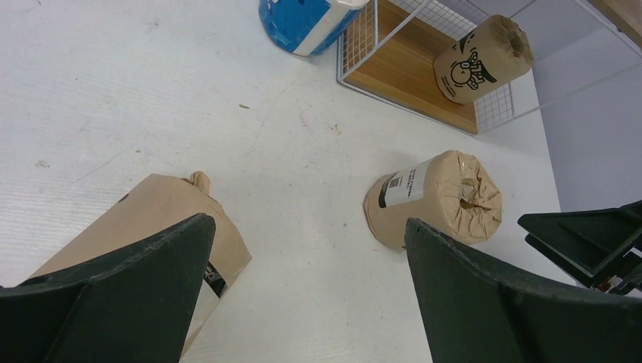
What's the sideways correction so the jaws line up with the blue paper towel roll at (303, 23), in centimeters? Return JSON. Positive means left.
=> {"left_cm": 1.6}
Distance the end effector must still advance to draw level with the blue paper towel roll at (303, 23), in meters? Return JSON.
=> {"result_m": 0.306}
